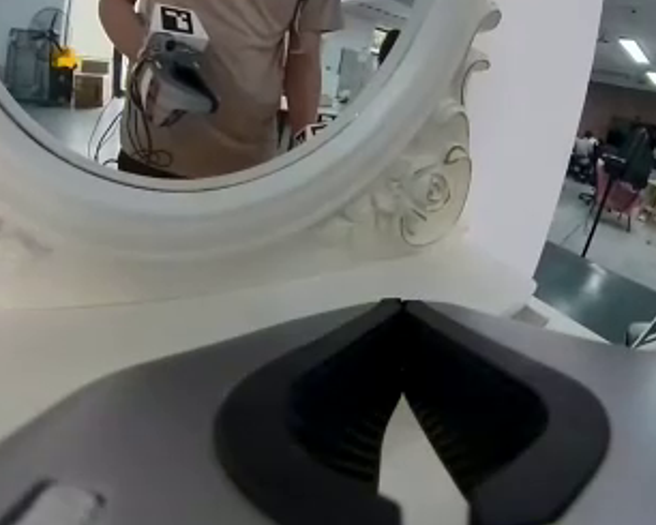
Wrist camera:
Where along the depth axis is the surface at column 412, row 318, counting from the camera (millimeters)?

Approximately 105 mm.

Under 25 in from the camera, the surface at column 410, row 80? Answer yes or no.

Yes.

